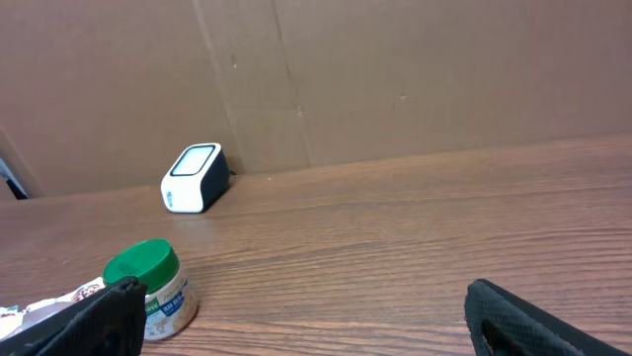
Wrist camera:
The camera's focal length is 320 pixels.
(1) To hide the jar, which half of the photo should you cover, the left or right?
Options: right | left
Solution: left
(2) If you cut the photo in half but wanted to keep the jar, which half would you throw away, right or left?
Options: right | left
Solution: right
